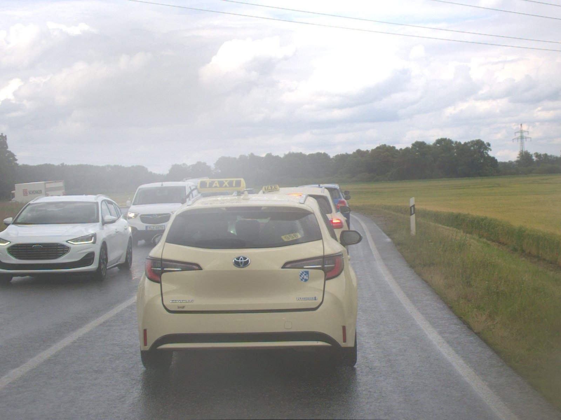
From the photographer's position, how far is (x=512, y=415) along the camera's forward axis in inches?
313

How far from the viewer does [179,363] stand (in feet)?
30.1

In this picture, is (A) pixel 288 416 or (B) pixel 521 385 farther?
(B) pixel 521 385

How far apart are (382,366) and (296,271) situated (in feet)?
3.42

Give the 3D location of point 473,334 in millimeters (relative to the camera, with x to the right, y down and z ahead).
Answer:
(1987, 1273, 12342)

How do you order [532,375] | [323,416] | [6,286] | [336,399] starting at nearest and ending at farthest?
[323,416] < [336,399] < [532,375] < [6,286]

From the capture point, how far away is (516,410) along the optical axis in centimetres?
815

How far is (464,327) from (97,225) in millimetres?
9329

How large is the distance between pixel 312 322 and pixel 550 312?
5456 mm

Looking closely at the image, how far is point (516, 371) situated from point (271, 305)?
235 cm

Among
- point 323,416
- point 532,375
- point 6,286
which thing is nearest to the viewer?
point 323,416

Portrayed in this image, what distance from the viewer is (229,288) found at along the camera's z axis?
8.86 metres

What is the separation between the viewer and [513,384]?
29.9ft

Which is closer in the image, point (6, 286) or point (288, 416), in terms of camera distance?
point (288, 416)

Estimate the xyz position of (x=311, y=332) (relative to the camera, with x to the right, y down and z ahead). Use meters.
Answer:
(0.23, 0.89, 8.75)

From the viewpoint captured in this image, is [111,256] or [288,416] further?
[111,256]

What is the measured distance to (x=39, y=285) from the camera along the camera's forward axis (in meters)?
19.5

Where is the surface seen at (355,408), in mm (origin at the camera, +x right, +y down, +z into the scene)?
(552, 1446, 8807)

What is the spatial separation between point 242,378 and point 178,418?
48.7 inches

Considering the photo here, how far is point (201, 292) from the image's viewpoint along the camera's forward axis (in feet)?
28.8

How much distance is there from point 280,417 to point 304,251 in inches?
49.9

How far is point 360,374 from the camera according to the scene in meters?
9.24

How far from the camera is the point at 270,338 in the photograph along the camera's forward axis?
8686 mm
